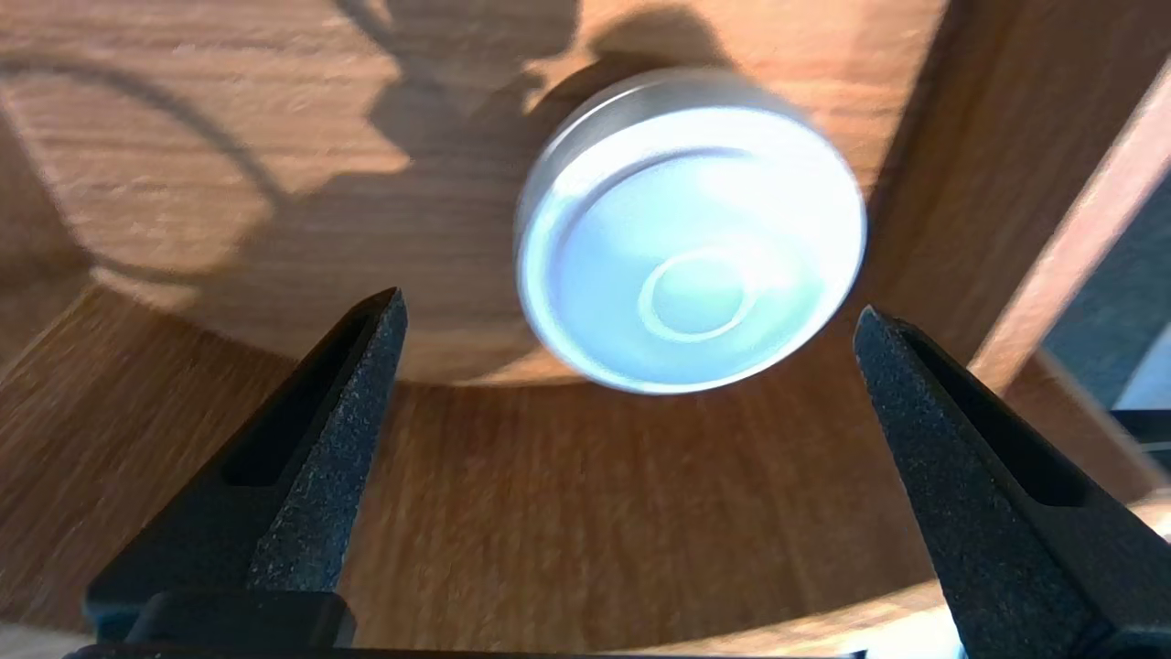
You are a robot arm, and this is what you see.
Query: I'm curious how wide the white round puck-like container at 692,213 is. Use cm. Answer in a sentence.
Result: To grasp the white round puck-like container at 692,213, the gripper must open about 7.4 centimetres.
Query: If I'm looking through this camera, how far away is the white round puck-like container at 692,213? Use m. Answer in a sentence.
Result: Along the camera's viewing axis, the white round puck-like container at 692,213 is 0.121 metres out.
